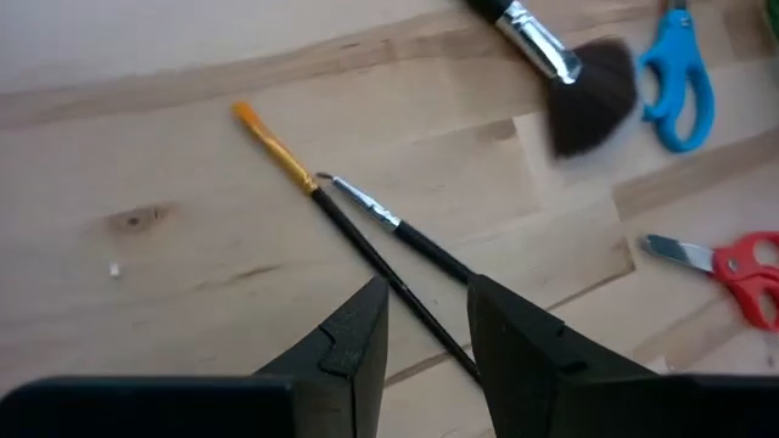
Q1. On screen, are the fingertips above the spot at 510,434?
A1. yes

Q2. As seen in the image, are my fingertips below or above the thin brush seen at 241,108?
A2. below

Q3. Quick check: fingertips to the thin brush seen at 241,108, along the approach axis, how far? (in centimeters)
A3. 5 centimeters

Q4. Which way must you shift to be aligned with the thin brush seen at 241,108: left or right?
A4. left

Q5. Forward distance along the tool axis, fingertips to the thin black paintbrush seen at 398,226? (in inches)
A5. 2 inches

